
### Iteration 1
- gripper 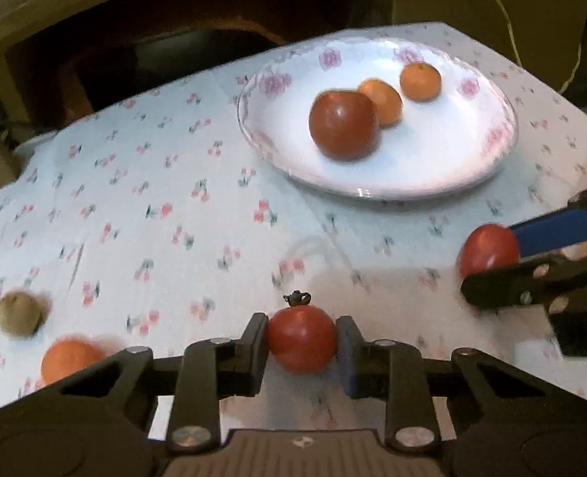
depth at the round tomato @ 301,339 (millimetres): 137
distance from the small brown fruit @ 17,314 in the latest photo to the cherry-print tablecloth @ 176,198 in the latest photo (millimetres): 122
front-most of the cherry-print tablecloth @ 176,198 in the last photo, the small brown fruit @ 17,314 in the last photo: small brown fruit

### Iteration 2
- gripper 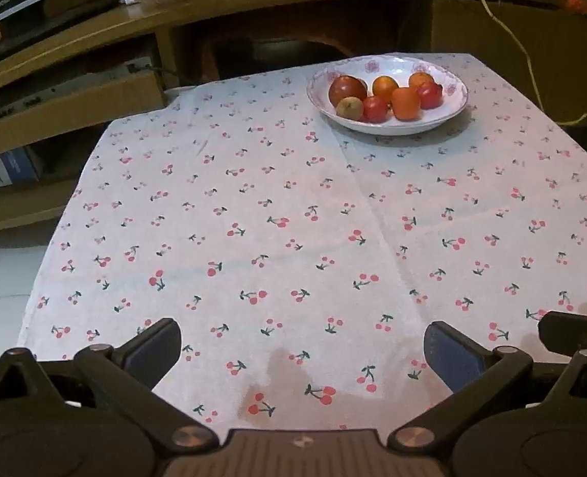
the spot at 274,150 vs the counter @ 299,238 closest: counter @ 299,238
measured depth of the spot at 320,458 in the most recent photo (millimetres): 55
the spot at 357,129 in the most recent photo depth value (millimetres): 368
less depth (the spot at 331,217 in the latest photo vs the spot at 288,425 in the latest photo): spot at 288,425 in the latest photo
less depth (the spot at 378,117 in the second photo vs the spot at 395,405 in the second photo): spot at 395,405 in the second photo
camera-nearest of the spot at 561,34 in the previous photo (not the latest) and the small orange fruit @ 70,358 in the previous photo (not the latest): small orange fruit @ 70,358 in the previous photo (not the latest)
